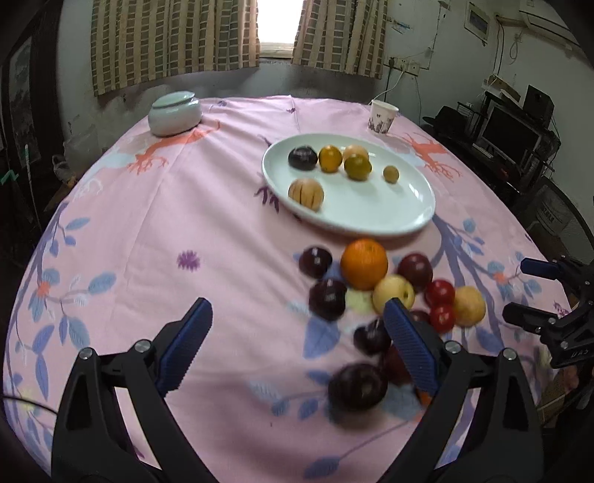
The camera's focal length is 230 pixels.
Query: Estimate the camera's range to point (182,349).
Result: 3.1 inches
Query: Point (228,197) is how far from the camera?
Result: 11.5 inches
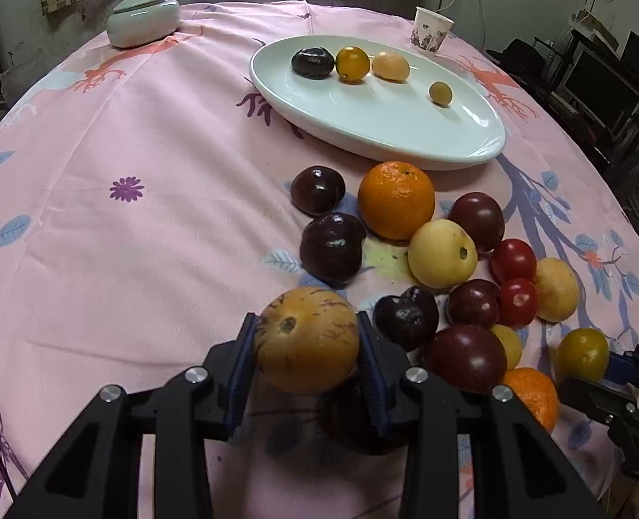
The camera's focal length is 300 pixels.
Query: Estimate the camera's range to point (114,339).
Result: 4.6 inches
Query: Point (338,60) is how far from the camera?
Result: 10.0 inches
